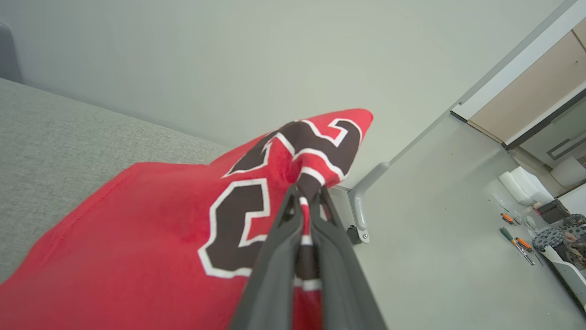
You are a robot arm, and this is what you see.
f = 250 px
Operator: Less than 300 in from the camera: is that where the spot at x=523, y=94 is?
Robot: Yes
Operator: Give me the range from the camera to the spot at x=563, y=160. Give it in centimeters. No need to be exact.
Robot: 350 cm
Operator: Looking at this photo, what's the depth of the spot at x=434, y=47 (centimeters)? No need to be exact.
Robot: 54 cm
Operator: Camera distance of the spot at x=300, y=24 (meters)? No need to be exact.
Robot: 0.48 m
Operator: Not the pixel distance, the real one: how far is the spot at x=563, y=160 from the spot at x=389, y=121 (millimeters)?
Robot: 4768 mm
